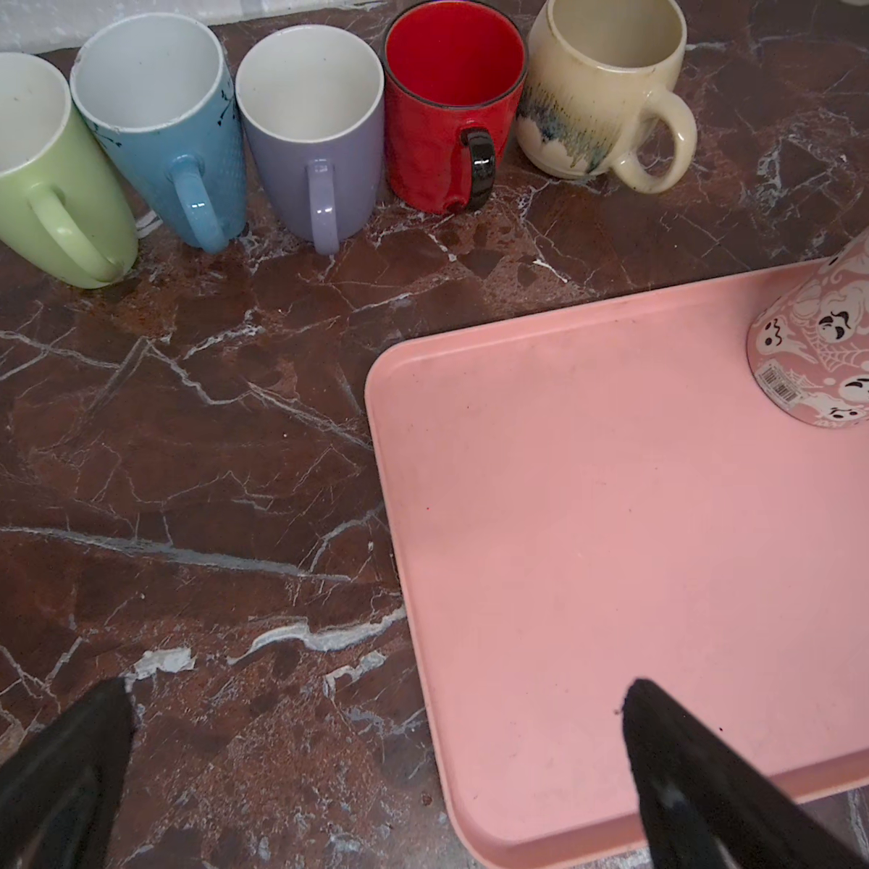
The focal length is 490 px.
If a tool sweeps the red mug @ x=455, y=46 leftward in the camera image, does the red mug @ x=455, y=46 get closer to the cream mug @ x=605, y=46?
no

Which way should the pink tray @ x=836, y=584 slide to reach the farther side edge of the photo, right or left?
left

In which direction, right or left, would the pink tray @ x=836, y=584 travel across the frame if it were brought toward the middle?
left

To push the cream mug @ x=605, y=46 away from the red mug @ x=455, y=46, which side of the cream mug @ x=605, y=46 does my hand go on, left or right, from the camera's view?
left

